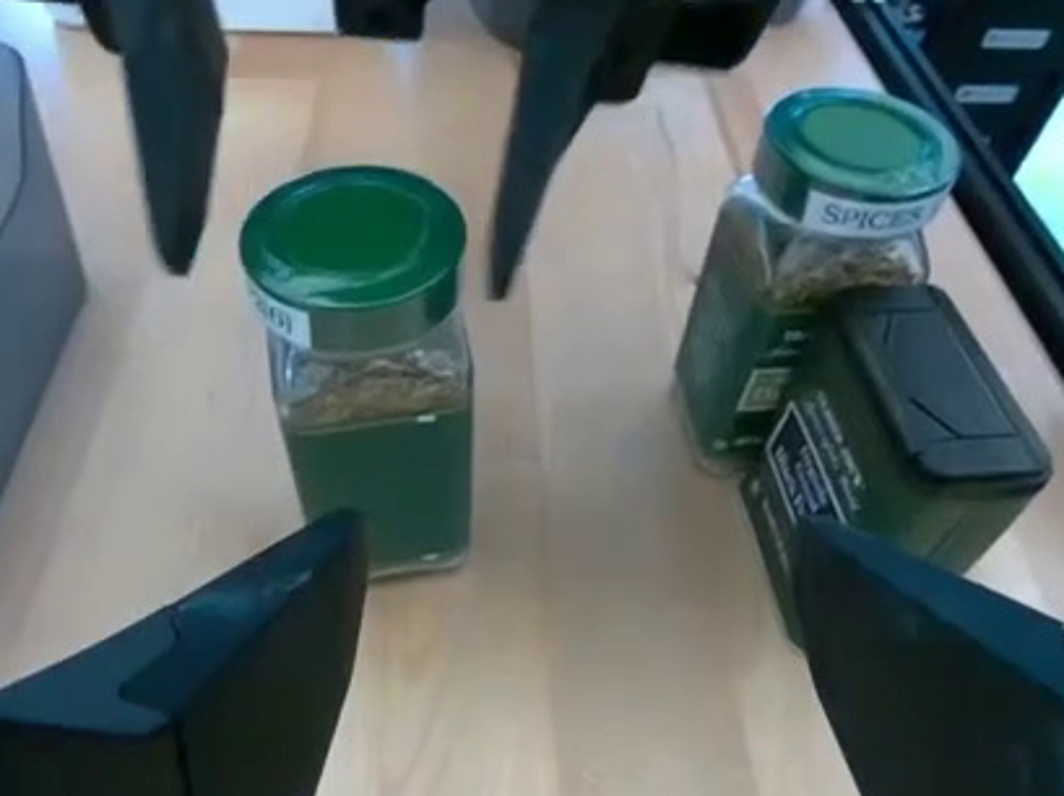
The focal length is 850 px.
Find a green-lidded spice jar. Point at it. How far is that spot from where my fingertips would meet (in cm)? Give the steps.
Where the fingertips would meet: at (564, 558), depth ≈ 11.0 cm
Green-lidded spice jar: at (355, 235), depth ≈ 16.7 cm
Ahead = object depth − fingertip depth = 16.7 − 11.0 = 5.7 cm
Right of the fingertips ≈ -3.6 cm
Down from the fingertips ≈ -5.4 cm
Straight-line distance = √(ahead² + right² + down²) = √(5.7² + (-3.6)² + (-5.4)²) = 8.6 cm
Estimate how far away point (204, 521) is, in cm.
25.0
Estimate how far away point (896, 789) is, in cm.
8.2
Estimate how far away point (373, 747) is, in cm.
21.0
